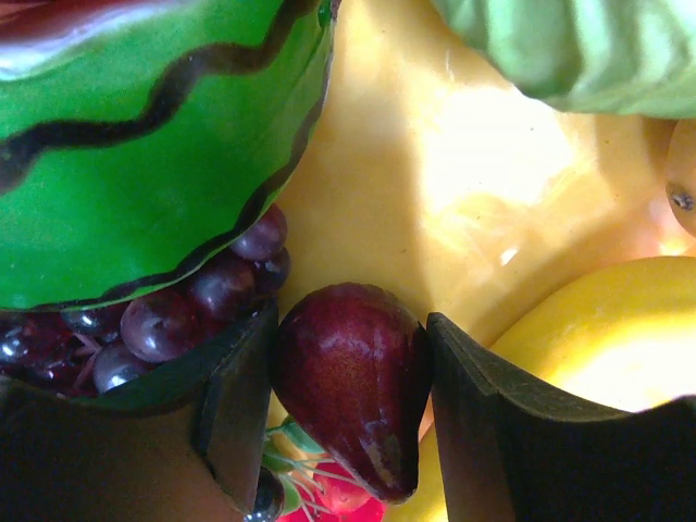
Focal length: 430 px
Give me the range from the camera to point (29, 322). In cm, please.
approximately 11.1 cm
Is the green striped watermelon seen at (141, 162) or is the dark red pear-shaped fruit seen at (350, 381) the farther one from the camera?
the dark red pear-shaped fruit
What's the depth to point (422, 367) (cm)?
approximately 12.5 cm
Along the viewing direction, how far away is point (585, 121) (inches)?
approximately 4.9 in
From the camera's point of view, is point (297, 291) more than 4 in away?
yep
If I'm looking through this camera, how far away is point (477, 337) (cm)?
approximately 15.4 cm
